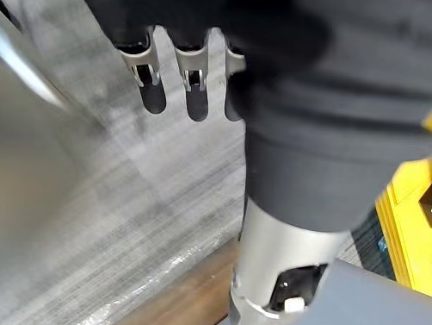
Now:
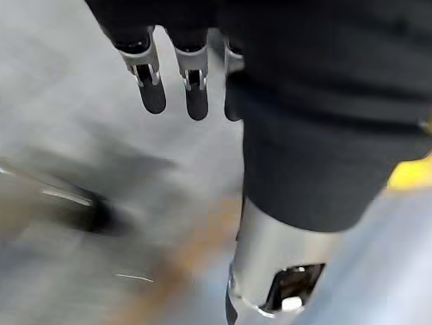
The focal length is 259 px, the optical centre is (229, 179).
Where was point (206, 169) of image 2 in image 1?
hidden
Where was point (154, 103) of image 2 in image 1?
on the gripper
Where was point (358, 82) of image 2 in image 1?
on the gripper
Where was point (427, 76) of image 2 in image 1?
on the gripper
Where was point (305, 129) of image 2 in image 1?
on the gripper
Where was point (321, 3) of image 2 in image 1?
on the gripper
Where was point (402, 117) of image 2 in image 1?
on the gripper
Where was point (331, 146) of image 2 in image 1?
on the gripper
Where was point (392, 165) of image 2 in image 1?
on the gripper
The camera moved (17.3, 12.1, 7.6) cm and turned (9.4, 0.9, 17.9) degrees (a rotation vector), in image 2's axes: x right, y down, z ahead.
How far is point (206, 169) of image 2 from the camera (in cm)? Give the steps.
Match in image 1: hidden, so can't triangulate
Estimated depth ≈ 53.8 cm
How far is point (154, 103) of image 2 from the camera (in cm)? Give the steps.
Match in image 1: it moves with the camera, so can't triangulate
Estimated depth ≈ 18.0 cm
